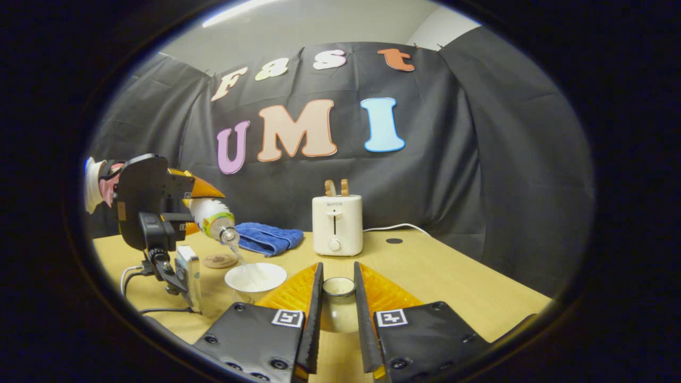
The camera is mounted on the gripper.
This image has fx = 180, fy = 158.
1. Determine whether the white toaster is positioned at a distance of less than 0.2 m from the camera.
No.
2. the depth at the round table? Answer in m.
Not in frame.
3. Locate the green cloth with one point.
Not in the image.
